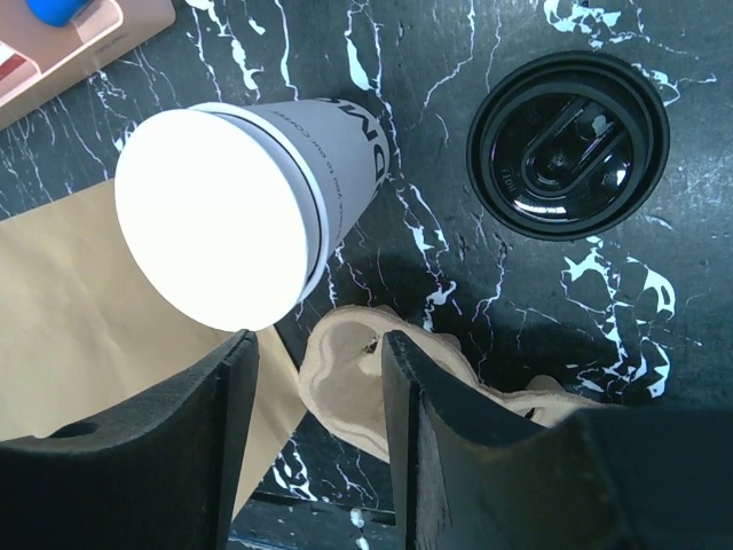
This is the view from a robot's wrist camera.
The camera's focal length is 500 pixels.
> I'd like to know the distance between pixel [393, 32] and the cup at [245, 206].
Somewhere around 13.7 centimeters.
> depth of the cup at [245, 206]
Somewhere near 17.5 centimeters.
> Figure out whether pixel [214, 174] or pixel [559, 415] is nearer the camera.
The closer one is pixel [214, 174].
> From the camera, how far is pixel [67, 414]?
Estimated at 22.0 centimeters.
